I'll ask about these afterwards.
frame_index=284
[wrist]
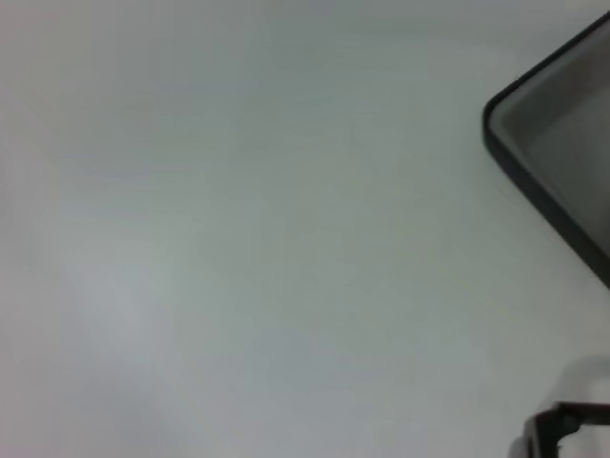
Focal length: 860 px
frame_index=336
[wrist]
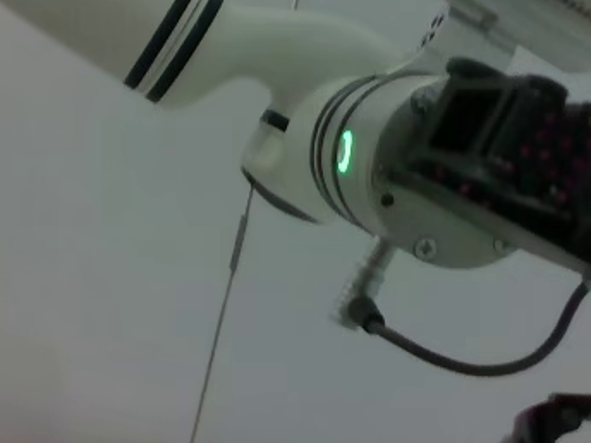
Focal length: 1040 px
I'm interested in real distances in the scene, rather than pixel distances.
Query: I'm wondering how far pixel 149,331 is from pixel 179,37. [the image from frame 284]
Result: roughly 8.9cm
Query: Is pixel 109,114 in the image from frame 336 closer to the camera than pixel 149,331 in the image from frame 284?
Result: no
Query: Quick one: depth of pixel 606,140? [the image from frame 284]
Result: roughly 22.7cm
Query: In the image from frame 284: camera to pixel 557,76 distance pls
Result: roughly 23.4cm
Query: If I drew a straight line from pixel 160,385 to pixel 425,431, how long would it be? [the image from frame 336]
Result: roughly 21.1cm
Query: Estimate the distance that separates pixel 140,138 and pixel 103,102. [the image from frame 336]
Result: roughly 3.7cm
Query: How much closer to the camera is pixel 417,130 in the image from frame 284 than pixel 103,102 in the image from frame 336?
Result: 51.3cm
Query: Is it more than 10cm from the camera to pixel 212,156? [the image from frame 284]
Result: yes
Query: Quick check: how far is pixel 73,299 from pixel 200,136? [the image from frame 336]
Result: roughly 15.2cm
